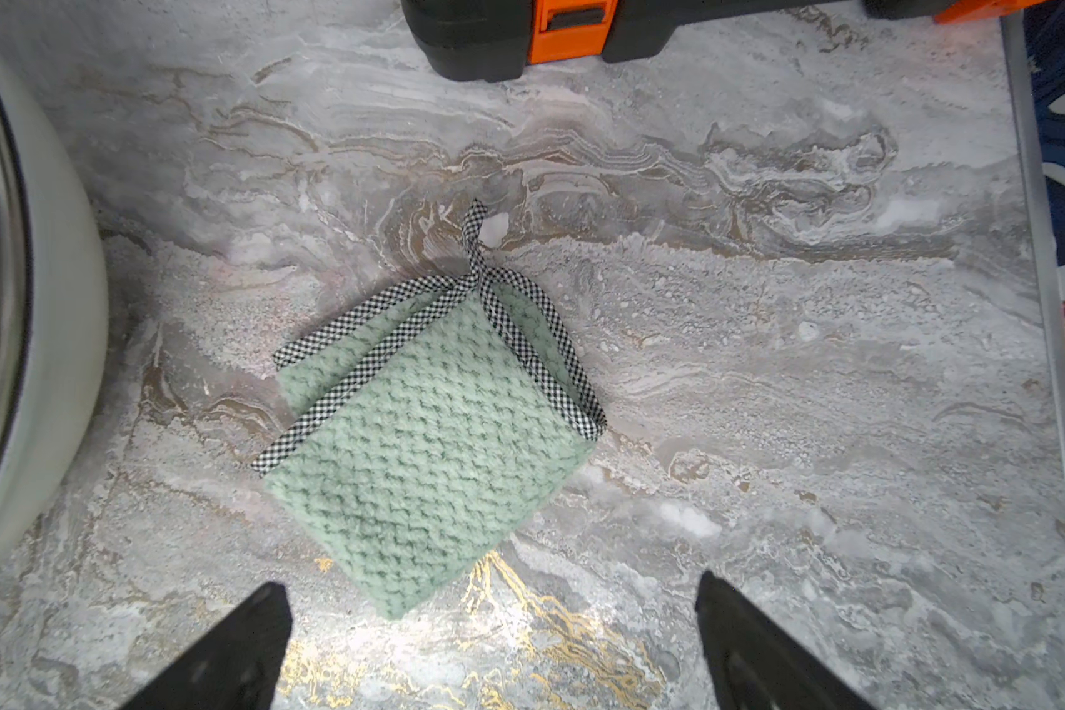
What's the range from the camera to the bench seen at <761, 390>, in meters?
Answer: 0.225 m.
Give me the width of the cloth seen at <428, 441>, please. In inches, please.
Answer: 6.2 in.
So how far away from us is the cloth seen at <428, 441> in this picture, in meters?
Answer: 0.208 m.
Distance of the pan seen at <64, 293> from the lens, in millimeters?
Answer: 164 mm.
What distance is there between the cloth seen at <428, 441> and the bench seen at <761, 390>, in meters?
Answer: 0.178 m.
